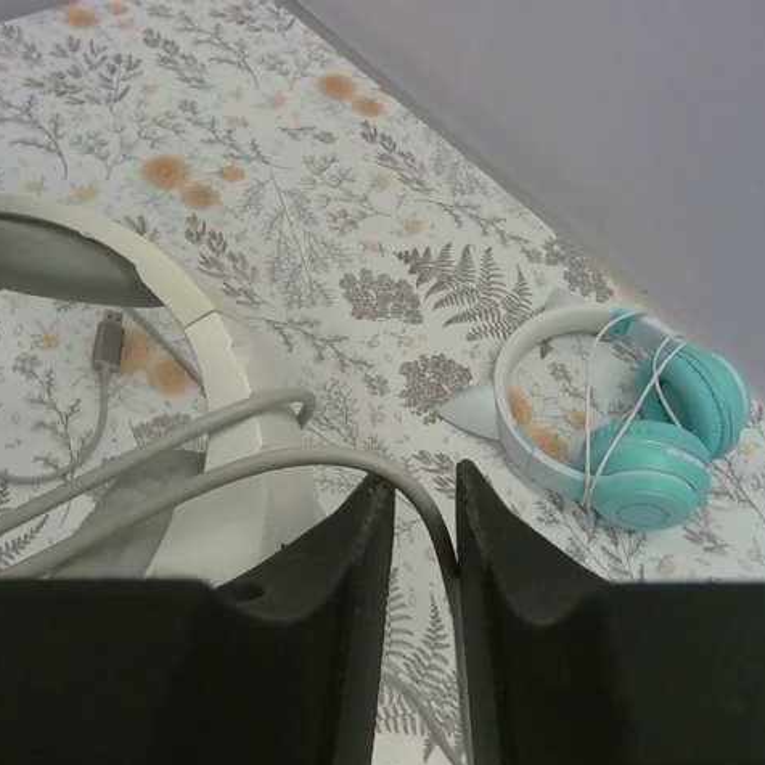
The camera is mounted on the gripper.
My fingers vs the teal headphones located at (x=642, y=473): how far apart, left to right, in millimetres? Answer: 137 right
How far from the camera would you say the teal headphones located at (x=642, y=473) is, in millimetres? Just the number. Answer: 406
